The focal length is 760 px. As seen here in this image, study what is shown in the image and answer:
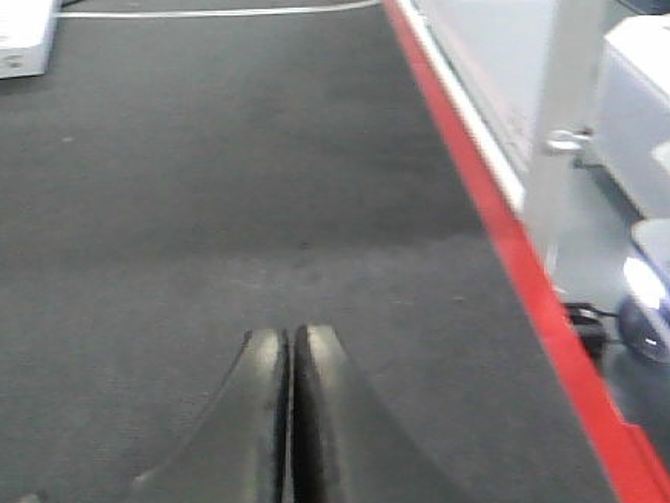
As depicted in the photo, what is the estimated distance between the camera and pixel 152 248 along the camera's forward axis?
2.326 ft

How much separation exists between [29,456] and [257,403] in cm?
47.4

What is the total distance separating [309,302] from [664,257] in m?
1.05

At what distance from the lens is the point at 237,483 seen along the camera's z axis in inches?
3.04

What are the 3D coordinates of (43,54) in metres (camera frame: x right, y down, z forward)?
(-0.423, -0.286, 1.071)

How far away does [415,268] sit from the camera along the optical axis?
0.69 metres

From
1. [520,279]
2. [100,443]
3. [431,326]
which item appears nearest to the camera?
[100,443]

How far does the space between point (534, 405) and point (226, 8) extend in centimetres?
97.8

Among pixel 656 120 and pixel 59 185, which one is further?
pixel 656 120

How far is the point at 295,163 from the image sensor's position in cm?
84.5

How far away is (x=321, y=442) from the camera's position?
0.09m

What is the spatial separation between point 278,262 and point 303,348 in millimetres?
585

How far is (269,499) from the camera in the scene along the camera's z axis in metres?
0.08

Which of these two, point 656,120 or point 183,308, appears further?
point 656,120

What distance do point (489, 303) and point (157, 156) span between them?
0.42 meters

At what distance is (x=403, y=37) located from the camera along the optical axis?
1.17 metres

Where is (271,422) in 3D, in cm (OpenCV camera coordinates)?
(-0.8, 2.0, 9.0)

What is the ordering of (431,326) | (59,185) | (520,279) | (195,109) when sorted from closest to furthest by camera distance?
(431,326) < (520,279) < (59,185) < (195,109)

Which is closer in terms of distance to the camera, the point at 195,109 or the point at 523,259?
the point at 523,259

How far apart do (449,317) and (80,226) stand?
1.203ft

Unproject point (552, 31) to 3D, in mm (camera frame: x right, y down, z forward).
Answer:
(179, -182, 632)

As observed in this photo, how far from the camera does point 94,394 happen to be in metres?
0.56

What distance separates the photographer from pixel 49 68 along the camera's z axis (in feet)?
3.54
